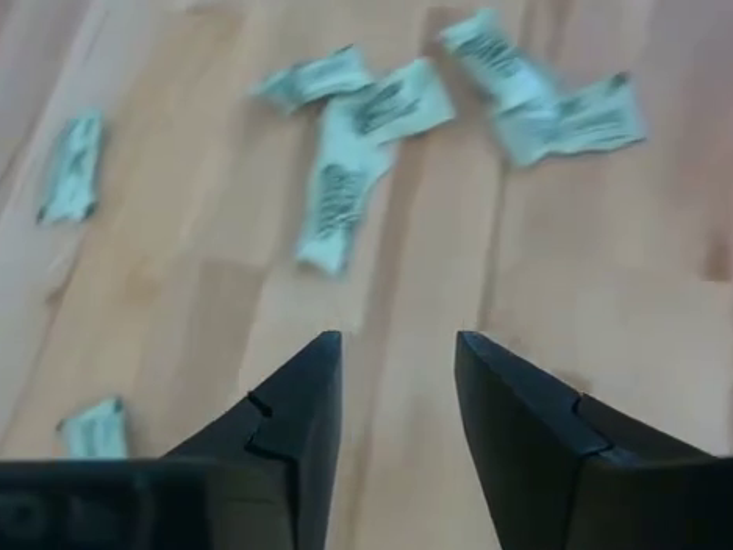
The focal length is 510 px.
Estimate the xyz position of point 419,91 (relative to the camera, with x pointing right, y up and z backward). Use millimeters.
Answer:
(23, 78, -216)

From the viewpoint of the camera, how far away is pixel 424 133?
0.712ft

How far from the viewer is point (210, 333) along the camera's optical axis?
205 millimetres

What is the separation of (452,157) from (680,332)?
0.354ft

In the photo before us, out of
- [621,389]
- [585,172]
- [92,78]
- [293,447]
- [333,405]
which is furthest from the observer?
[92,78]

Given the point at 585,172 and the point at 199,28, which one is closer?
the point at 585,172

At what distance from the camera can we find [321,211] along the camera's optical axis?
0.201 m

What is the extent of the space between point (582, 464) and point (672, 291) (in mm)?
158

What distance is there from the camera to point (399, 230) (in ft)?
0.679

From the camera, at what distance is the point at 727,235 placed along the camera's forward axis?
190 millimetres

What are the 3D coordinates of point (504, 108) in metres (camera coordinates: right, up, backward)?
(0.055, 0.066, -0.202)

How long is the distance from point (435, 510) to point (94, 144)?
0.687 ft

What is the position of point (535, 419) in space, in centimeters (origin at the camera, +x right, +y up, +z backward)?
(2.2, -1.9, -6.8)

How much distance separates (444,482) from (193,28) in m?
0.235

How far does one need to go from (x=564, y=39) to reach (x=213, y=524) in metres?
0.239

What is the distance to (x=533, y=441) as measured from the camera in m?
0.069

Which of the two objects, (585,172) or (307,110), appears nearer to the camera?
(585,172)

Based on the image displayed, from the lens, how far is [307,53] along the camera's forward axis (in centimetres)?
23.6

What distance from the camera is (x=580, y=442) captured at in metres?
0.061

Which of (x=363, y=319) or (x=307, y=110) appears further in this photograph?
(x=307, y=110)

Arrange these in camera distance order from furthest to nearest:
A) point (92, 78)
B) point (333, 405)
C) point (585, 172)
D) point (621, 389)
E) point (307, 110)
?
point (92, 78) > point (307, 110) > point (585, 172) > point (621, 389) > point (333, 405)

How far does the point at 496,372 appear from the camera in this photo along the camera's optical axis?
0.083 metres
